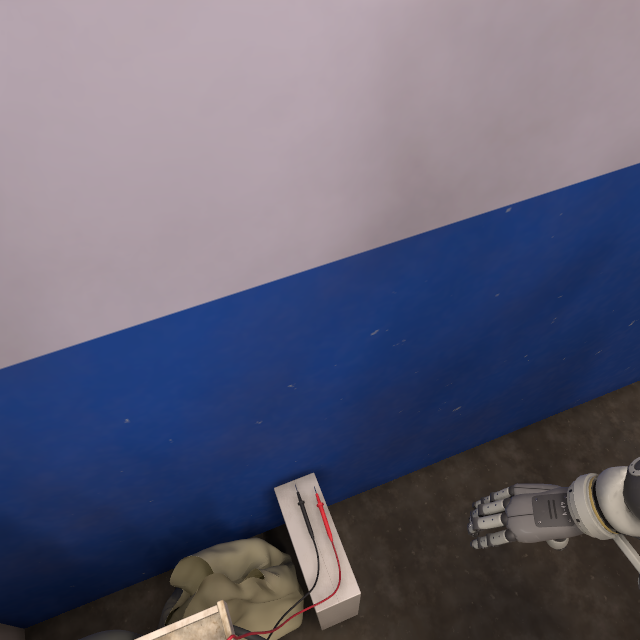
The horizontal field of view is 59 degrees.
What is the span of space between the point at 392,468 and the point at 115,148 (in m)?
1.124

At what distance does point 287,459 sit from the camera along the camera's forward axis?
3.577 ft

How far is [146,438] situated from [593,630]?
110.6 cm

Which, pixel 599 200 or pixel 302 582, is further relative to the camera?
pixel 302 582

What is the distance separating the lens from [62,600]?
1.251 meters

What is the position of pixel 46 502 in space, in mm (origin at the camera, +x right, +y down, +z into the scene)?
(-420, 280, 864)

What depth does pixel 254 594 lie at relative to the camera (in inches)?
43.67

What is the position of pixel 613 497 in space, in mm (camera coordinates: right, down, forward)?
(286, 173, 549)

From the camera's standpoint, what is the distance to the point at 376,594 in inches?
52.05

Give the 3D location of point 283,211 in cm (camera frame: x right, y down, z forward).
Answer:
(-3.7, -10.9, 56.7)

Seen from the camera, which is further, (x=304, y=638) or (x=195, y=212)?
(x=304, y=638)

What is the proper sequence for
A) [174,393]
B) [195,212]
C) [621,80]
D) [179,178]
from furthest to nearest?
[174,393], [621,80], [195,212], [179,178]

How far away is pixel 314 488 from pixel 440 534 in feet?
1.408

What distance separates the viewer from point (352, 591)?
3.460ft

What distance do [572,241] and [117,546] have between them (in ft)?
3.286

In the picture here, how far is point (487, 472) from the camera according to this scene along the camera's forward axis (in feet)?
4.840

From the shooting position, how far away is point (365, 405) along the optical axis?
40.36 inches

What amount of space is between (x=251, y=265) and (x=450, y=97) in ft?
0.858

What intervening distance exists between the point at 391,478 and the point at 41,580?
0.818 metres

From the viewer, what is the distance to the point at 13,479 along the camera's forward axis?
2.548 ft

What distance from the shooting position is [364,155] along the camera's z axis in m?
0.548

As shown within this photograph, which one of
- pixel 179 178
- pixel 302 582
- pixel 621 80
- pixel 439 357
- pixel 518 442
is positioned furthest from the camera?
pixel 518 442

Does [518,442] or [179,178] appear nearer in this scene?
[179,178]
